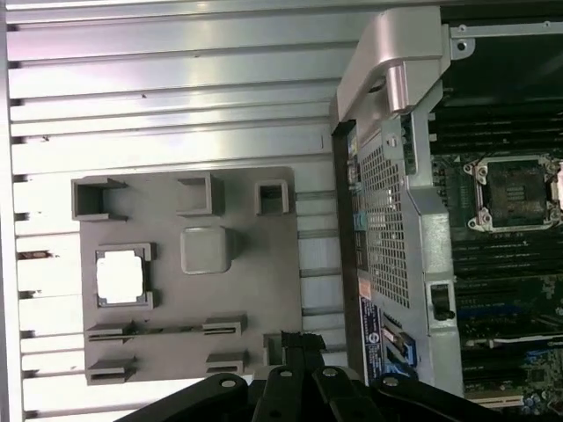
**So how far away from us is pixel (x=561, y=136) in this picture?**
Maybe 35.0cm.

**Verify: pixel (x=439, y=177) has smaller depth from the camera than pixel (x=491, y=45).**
no

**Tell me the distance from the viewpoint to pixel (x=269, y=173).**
35.7cm from the camera.

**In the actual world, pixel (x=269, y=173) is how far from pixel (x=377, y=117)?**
roughly 13.5cm

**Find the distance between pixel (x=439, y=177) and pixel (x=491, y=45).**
Around 15.2cm.

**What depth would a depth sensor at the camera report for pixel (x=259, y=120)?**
Maybe 36.5cm.

